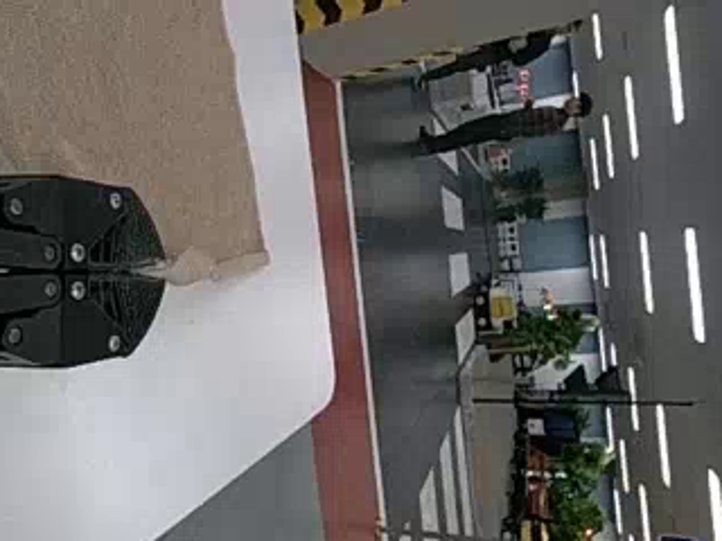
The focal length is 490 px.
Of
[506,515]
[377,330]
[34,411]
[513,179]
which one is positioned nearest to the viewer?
[34,411]

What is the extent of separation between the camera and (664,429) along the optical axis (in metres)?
7.438

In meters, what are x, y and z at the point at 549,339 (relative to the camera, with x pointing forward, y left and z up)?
(8.465, -3.150, -1.160)

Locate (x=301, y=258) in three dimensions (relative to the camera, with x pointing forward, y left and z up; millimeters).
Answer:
(567, 71, 14)

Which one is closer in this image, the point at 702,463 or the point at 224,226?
the point at 224,226

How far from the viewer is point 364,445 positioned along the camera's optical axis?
3.142 meters

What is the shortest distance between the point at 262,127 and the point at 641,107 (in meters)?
8.019

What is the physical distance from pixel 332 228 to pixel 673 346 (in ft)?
18.965

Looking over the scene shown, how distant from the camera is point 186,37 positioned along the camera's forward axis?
0.393m

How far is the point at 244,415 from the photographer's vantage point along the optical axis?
1.410 feet

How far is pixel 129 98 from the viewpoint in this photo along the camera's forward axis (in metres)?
0.332

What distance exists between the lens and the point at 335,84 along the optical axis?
3.167 metres

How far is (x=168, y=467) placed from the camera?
33.4cm

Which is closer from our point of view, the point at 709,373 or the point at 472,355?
the point at 709,373

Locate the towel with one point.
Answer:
(125,113)

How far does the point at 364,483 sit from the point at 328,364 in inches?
108.65

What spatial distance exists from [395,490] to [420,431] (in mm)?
870

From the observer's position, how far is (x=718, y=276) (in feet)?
16.060
